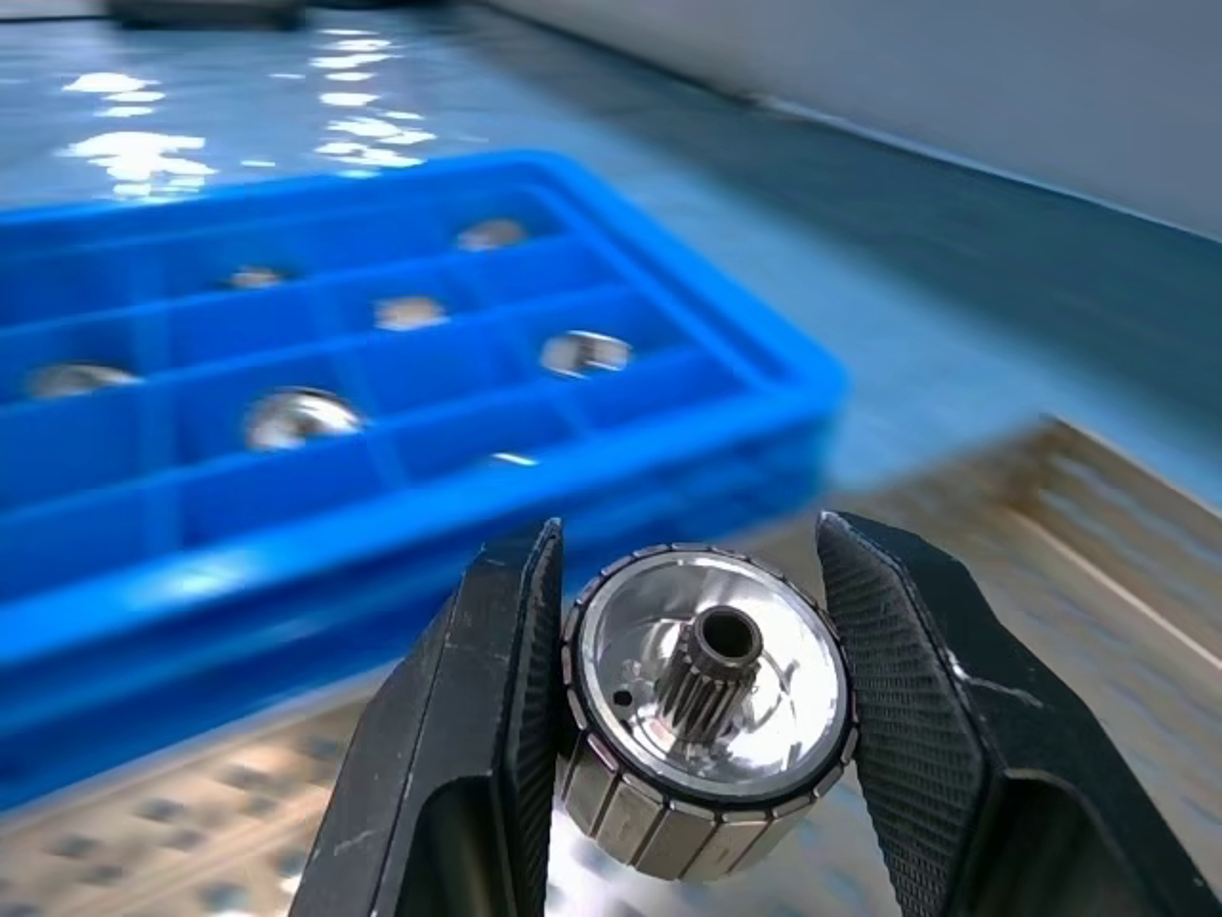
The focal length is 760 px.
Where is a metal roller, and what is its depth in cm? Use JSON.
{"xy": [707, 677], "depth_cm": 7.6}
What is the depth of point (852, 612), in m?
0.09
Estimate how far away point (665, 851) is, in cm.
8.1
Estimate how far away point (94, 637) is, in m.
0.14
